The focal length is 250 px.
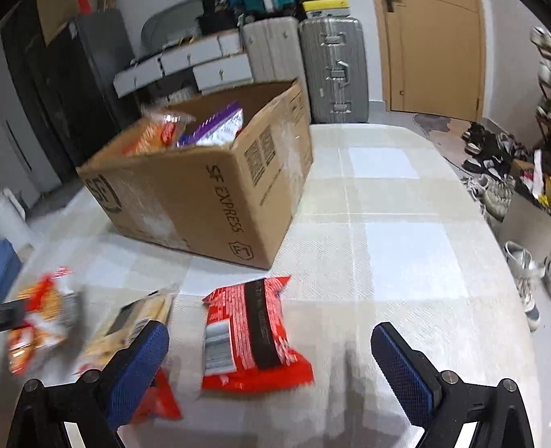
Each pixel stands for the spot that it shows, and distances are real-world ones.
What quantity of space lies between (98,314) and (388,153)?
0.399 meters

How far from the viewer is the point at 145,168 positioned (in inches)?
6.07

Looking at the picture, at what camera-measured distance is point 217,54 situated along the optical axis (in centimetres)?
133.4

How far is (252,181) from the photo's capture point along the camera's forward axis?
5.83 inches

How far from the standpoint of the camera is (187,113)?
0.305 meters

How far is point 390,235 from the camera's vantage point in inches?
7.89

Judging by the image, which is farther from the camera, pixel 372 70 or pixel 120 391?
pixel 372 70

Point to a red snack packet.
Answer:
(250,339)

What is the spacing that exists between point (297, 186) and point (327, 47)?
57.40 inches

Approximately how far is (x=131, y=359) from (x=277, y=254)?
0.490 feet

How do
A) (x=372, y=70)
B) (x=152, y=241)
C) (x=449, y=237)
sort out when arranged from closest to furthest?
(x=449, y=237) < (x=152, y=241) < (x=372, y=70)

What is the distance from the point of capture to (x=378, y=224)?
21.3 centimetres

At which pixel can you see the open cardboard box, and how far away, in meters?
(197, 193), 0.155 meters

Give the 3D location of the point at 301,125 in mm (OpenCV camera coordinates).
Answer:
(26, -100, 236)

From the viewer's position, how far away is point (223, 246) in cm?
18.9

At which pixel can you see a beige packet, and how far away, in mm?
[128, 327], 142 mm

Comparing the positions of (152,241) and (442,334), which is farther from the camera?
(152,241)

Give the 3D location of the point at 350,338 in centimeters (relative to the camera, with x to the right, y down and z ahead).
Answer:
(4.9, 7.1, 14.1)

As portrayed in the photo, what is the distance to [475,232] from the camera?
18.2 cm

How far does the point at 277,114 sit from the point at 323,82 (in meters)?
1.488
